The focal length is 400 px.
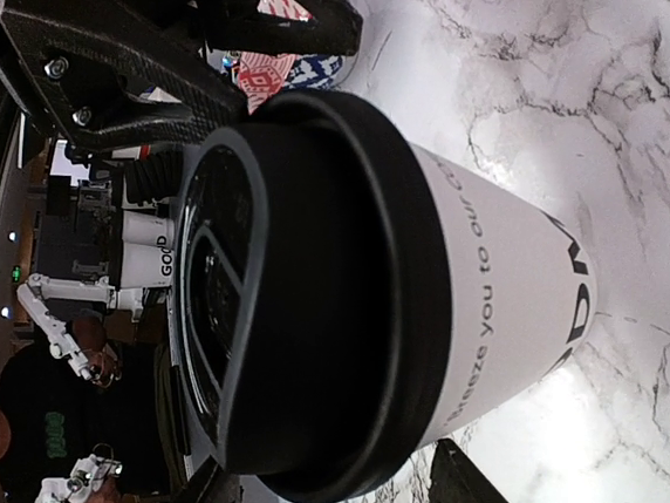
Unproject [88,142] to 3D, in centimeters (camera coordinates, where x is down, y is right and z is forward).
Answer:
(-3.7, -8.2, 11.4)

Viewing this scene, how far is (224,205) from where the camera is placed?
0.07 m

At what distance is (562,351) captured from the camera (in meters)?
0.10

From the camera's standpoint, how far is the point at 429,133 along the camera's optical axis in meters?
0.20

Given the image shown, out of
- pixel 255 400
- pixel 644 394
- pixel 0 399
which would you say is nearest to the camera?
pixel 255 400

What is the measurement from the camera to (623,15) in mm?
110

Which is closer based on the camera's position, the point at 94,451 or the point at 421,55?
the point at 421,55

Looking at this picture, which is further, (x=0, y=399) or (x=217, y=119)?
(x=0, y=399)

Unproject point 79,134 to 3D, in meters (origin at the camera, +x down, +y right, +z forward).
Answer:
(-0.039, -0.084, 0.111)

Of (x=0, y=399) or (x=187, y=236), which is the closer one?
(x=187, y=236)

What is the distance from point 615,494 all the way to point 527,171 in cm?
13.1

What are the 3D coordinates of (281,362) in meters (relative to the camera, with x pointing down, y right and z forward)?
(0.014, -0.007, 0.051)

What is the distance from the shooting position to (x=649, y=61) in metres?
0.10

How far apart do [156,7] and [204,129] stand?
7.7 cm

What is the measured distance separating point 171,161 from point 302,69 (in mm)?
564

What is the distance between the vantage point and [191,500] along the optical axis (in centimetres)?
6.5

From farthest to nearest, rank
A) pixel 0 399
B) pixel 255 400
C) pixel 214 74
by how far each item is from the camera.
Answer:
pixel 0 399 > pixel 214 74 > pixel 255 400

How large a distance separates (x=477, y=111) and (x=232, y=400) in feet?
0.55

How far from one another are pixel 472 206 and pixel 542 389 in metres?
0.11

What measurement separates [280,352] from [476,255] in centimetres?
3.7

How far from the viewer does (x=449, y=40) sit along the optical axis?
0.19m

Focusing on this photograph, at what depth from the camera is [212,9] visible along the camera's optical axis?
0.439 ft

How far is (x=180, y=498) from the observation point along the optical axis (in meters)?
0.07
